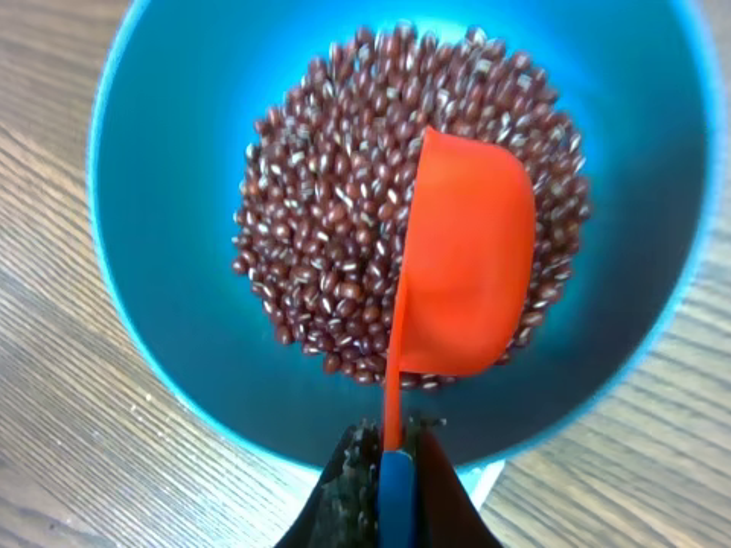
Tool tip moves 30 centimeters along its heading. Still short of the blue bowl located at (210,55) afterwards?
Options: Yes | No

No

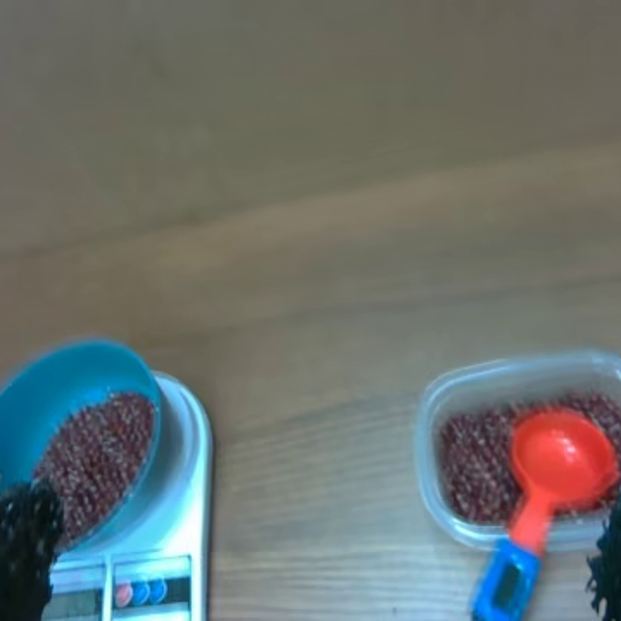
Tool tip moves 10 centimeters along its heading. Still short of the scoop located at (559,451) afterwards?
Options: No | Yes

Yes

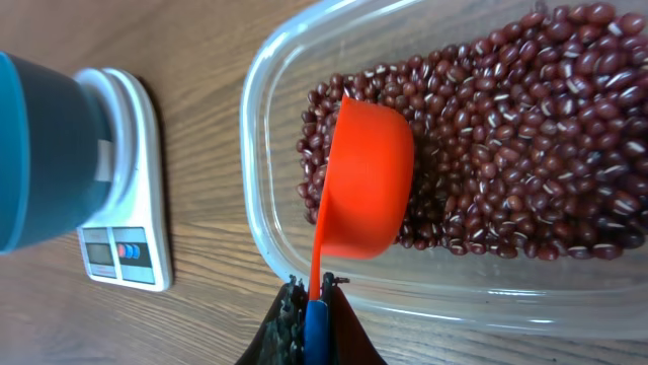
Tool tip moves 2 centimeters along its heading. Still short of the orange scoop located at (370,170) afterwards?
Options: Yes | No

Yes

